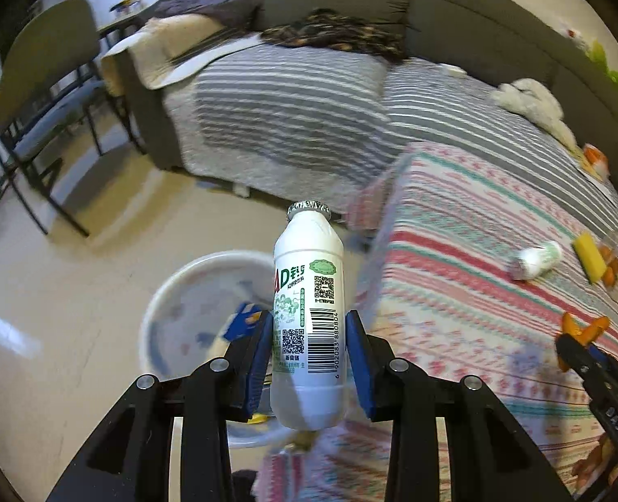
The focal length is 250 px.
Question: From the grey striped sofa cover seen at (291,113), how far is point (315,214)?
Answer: 0.388 m

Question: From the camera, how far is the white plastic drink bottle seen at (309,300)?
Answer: 0.110 m

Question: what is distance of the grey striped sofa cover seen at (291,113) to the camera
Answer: 0.434 m

